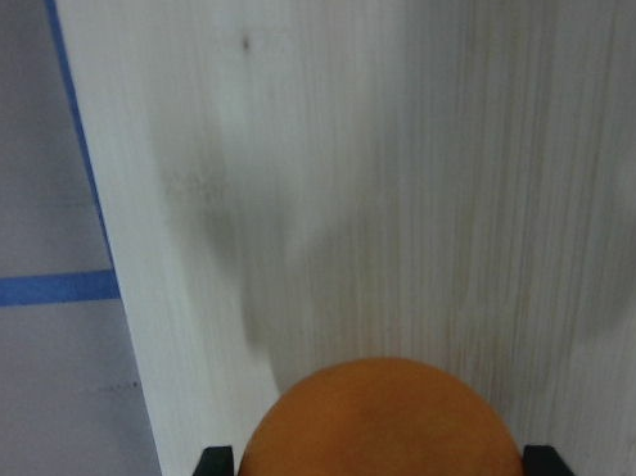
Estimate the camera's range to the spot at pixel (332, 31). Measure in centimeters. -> Around 13.6 cm
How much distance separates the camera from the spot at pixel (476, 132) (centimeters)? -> Around 14.4 cm
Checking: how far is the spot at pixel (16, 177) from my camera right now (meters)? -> Around 0.162 m
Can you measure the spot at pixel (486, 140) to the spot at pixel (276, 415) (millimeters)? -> Around 84 mm
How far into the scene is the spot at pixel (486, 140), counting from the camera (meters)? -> Around 0.145 m
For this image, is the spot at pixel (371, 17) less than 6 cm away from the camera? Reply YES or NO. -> NO
